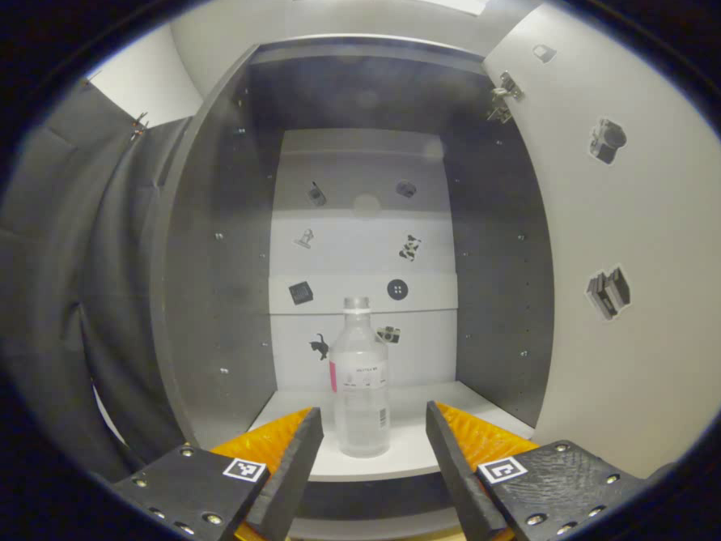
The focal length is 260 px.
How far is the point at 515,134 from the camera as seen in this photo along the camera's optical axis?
258 mm

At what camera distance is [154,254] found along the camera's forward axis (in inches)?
6.39

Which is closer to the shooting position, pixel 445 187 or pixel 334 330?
pixel 334 330

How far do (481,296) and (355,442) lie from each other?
0.32m

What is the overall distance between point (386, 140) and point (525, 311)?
51.0 centimetres

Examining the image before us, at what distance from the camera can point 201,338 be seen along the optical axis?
214mm

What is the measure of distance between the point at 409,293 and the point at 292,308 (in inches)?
8.97

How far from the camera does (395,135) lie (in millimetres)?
545

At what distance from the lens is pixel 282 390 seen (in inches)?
17.78

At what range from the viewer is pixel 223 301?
278 mm

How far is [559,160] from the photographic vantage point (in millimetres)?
183

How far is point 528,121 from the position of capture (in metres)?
0.21

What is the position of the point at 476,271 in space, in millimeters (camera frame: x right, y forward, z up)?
(201, 418, -2)

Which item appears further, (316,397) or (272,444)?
(316,397)

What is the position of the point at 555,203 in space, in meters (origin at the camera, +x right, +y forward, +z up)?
(0.203, 0.206, 0.082)

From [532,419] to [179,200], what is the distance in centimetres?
47.2

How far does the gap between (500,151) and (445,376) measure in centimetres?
48.4

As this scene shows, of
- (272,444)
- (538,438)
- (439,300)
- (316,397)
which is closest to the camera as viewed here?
(272,444)

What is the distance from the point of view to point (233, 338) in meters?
0.30

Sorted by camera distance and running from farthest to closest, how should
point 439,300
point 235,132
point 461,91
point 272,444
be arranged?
1. point 439,300
2. point 461,91
3. point 235,132
4. point 272,444

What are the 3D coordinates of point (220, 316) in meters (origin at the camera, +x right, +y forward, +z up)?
(-0.163, 0.265, -0.059)

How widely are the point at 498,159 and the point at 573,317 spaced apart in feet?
0.91

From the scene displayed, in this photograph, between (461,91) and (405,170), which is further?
(405,170)
